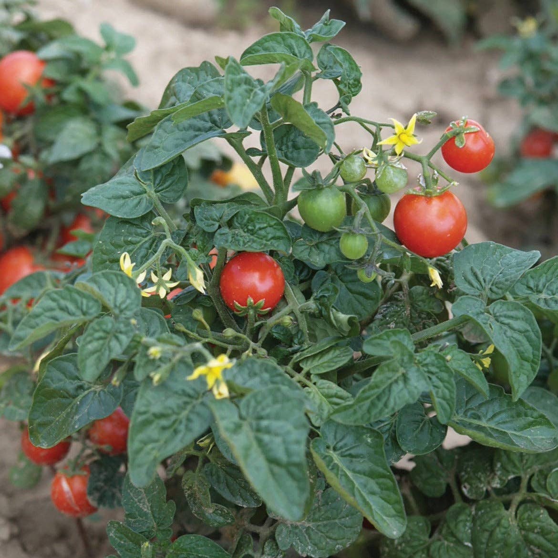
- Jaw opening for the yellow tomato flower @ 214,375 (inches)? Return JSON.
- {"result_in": 0.7}
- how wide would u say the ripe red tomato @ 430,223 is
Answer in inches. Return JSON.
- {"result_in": 1.2}
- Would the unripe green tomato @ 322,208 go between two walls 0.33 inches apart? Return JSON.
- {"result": false}
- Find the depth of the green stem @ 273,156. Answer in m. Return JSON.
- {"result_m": 0.465}
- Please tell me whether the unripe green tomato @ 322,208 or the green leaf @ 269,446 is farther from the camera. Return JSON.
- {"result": "unripe green tomato"}
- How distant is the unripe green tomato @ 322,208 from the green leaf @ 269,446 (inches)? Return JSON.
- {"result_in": 4.5}
